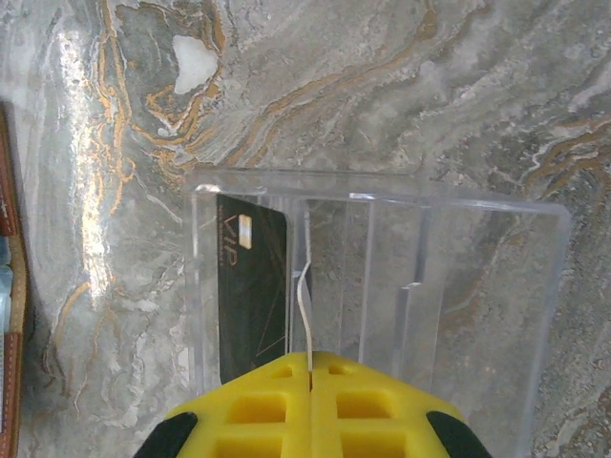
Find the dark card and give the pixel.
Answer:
(250, 287)

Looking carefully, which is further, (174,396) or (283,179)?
(174,396)

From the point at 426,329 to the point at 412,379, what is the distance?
2.5 cm

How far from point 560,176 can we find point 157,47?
0.555 ft

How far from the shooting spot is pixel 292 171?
15.2cm

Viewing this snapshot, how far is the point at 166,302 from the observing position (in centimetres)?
16.7

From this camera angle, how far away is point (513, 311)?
0.535 feet

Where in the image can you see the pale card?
(305, 315)

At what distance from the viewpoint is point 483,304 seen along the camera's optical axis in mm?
163

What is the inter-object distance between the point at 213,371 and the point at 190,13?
0.152 m

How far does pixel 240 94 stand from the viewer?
0.481 ft

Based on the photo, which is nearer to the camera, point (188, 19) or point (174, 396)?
point (188, 19)

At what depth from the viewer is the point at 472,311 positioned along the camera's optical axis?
6.44 inches

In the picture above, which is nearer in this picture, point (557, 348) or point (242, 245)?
point (242, 245)

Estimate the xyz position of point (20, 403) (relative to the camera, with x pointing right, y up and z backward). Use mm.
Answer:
(-127, -77, -163)

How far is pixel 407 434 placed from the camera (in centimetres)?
5.8

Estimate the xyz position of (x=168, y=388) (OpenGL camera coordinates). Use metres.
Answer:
(-0.066, -0.076, -0.176)

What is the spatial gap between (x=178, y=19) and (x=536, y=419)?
23.5 centimetres

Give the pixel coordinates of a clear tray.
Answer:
(382,197)

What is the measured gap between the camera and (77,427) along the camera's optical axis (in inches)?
7.17
